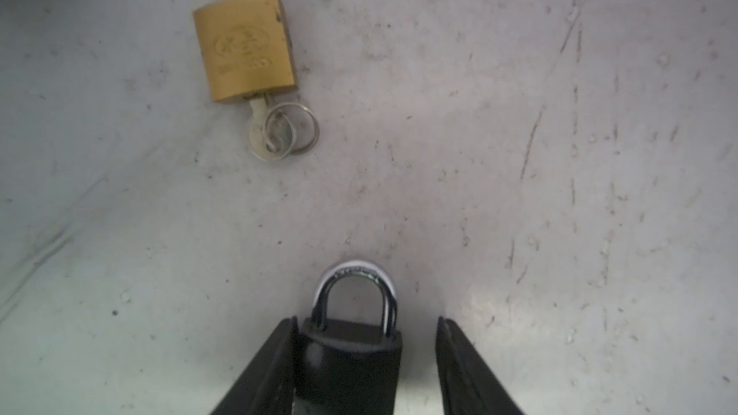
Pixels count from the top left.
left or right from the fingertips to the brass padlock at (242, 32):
left
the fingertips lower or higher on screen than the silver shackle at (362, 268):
lower
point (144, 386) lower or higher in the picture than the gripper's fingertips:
lower
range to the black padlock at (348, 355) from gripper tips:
1.4 cm
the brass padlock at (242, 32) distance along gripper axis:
2.6 cm
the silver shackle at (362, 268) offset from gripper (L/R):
0.2 cm to the left
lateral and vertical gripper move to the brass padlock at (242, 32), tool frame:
3.4 cm to the left, 8.5 cm up
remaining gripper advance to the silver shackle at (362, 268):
1.1 cm
